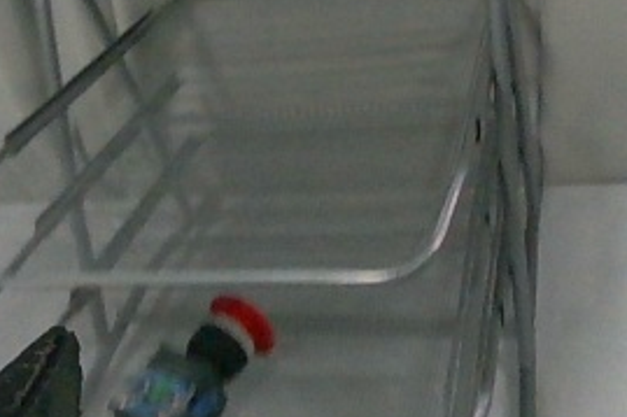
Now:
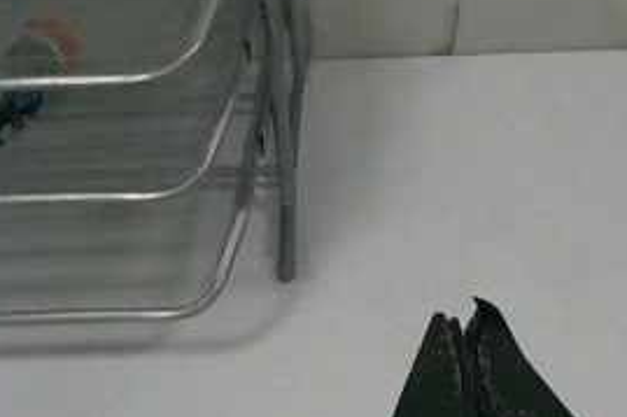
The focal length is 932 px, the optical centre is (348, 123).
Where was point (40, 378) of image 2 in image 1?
out of view
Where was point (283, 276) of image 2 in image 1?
out of view
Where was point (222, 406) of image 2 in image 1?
out of view
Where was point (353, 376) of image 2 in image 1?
out of view
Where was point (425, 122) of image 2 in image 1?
out of view
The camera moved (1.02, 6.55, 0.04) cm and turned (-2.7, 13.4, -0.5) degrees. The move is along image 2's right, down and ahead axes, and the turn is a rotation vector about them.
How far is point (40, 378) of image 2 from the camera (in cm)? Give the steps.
In image 1: out of view, so can't triangulate
Estimated depth ≈ 46.2 cm
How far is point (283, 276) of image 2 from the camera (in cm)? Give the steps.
In image 1: out of view, so can't triangulate
Estimated depth ≈ 52.2 cm
